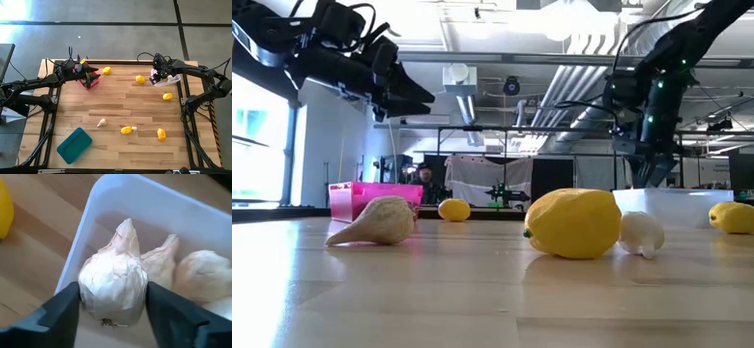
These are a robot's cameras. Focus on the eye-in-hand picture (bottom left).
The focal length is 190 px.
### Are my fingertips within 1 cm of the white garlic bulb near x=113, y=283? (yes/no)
no

